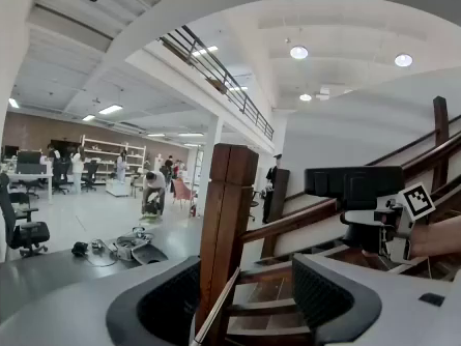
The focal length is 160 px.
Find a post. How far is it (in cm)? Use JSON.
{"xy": [227, 214], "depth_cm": 61.4}
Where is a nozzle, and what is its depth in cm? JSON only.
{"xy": [354, 185], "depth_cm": 31.6}
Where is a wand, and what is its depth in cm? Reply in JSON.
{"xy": [217, 308], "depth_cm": 50.7}
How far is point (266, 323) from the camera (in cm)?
79.3
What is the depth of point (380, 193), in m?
0.29
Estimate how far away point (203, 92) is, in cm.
279.8
